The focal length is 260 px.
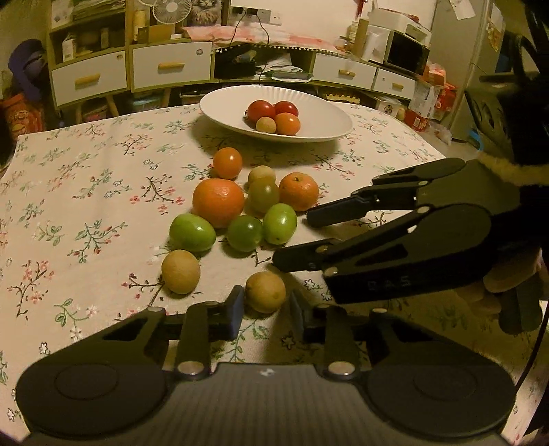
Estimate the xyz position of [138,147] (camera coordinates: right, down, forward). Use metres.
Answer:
(-0.159, -0.108, 0.275)

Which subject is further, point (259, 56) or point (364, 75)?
point (364, 75)

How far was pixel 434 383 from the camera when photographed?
0.04 meters

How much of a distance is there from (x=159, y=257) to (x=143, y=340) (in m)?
0.12

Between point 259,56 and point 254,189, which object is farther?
point 259,56

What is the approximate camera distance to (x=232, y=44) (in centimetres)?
90.9

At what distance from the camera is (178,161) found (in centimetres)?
25.8

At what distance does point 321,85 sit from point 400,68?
610 mm

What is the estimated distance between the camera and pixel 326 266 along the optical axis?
0.442 ft

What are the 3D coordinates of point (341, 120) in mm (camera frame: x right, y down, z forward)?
(106, -163, 327)

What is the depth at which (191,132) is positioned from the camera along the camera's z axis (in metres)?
0.31

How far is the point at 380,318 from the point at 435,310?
4.94 inches

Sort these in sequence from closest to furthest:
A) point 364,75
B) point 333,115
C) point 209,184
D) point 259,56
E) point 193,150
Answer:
point 209,184 → point 193,150 → point 333,115 → point 259,56 → point 364,75

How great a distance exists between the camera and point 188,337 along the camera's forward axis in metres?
0.08

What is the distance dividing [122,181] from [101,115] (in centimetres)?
107.3

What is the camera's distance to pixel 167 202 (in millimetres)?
217

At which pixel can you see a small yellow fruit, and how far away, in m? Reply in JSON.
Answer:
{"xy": [265, 292], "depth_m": 0.149}

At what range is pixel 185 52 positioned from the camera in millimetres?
863
